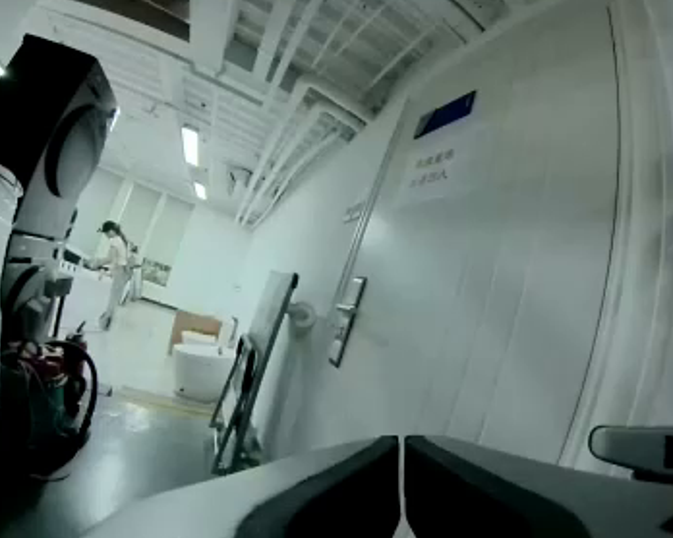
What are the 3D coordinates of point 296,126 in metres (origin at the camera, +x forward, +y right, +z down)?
(2.295, -0.342, -1.143)

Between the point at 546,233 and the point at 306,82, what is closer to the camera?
the point at 546,233

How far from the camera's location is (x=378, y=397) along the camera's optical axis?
73.9 centimetres

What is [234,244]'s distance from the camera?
6.49m

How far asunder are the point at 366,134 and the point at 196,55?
1.38 m

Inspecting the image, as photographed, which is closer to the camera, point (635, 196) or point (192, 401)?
point (635, 196)

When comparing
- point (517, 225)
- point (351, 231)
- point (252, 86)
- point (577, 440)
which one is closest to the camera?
point (577, 440)

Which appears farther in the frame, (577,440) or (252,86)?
(252,86)

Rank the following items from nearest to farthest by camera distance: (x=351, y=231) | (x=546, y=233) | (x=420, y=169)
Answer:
(x=546, y=233) → (x=420, y=169) → (x=351, y=231)

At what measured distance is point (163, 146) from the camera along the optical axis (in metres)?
4.10

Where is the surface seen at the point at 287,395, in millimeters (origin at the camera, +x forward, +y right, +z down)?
(1387, -259, 622)

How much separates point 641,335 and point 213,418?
199.9cm

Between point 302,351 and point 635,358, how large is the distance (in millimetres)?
1314

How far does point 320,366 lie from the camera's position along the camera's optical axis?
110.5 cm

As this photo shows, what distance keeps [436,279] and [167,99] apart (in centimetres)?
333.0

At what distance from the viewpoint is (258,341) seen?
4.779ft

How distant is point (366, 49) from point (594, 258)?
183.3cm

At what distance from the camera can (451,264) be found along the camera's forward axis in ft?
2.22

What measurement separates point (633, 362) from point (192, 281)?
6.85 meters

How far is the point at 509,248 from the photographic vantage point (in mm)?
539

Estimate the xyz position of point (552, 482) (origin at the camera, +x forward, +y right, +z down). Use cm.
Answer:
(4.8, 5.1, 5.2)

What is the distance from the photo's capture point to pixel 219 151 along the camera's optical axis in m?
3.95

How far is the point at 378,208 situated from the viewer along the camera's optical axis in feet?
3.73
